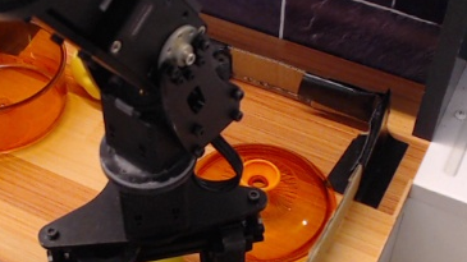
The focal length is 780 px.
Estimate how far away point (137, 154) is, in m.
0.300
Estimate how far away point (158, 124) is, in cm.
28.0
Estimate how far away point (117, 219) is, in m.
0.347
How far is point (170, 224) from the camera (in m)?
0.336
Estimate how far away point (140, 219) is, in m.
0.328
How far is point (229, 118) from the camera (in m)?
0.308
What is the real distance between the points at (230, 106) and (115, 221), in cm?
8.1
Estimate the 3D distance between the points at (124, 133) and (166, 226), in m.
0.059
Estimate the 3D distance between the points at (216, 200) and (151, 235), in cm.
3.6
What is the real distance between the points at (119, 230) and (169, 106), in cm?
9.6
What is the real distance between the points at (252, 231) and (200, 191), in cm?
3.3
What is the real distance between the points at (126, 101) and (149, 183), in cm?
3.6
